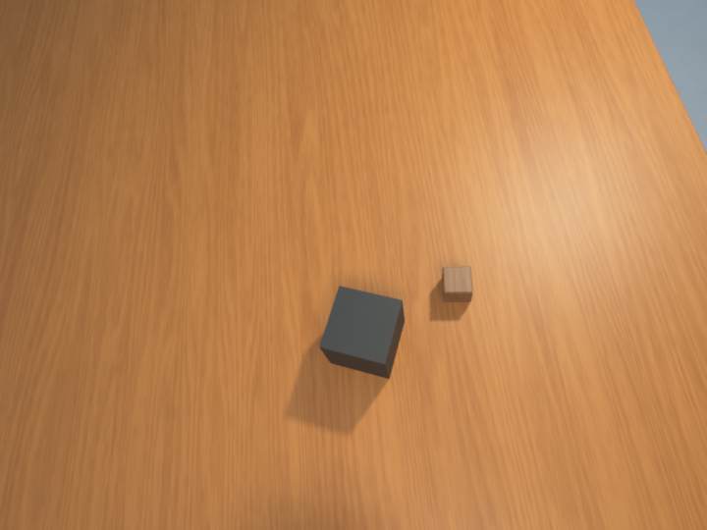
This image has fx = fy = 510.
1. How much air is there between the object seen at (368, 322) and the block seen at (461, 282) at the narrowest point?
2.8 cm.
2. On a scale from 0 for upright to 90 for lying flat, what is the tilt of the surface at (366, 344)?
90 degrees.
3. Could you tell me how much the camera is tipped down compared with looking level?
64 degrees.
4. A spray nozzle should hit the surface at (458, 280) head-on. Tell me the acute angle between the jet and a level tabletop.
90 degrees.
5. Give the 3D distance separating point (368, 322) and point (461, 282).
6.7 cm.
